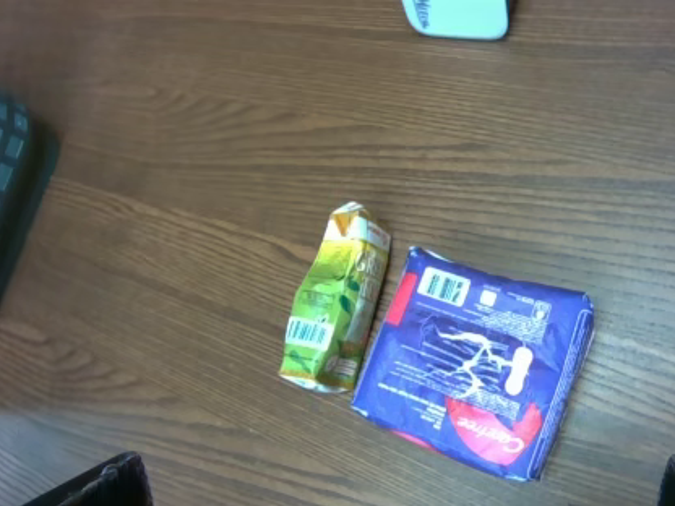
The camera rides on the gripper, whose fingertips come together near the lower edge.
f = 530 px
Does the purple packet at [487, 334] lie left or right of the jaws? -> right
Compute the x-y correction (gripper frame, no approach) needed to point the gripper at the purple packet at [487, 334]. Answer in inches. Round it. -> 2 inches to the right, then 4 inches down
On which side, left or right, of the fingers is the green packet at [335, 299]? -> left
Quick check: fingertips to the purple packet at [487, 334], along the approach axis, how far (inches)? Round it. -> 9 inches
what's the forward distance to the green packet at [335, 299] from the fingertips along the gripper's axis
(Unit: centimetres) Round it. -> 27 centimetres
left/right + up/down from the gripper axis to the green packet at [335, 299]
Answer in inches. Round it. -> 2 inches to the left, then 4 inches down
